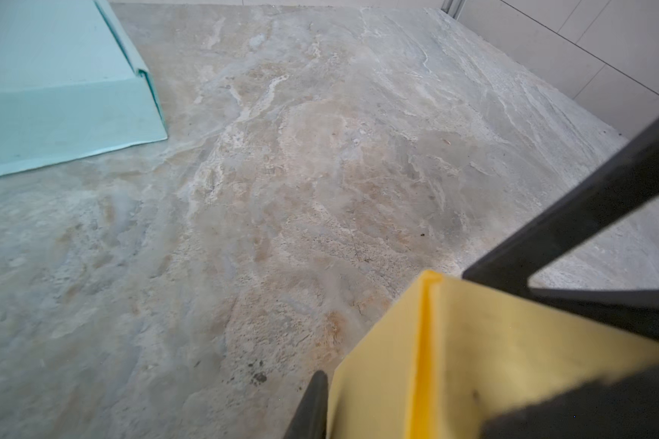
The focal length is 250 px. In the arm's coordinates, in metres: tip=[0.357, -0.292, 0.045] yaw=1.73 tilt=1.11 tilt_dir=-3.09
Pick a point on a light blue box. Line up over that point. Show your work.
Light blue box: pixel (76, 99)
Going straight down, the gripper lands at: (326, 397)
Gap right in the image ≈ -0.153 m
Gap up in the image ≈ 0.131 m
Image right, in the arm's axes = (cos(yaw), sin(yaw)) = (cos(1.73), sin(1.73)) = (-0.159, 0.987)
Image up, in the arm's axes = (-sin(yaw), cos(yaw)) = (-0.987, -0.159)
Move = gap right × image right + gap up × image up = -0.153 × (-0.159, 0.987) + 0.131 × (-0.987, -0.159) = (-0.105, -0.172) m
Goal = tip + move = (0.357, -0.292) + (-0.105, -0.172) = (0.252, -0.464) m
Distance to move = √((-0.105)² + (-0.172)²) = 0.202 m
Already lined up (within 0.02 m)? 0.202 ≥ 0.02, so no
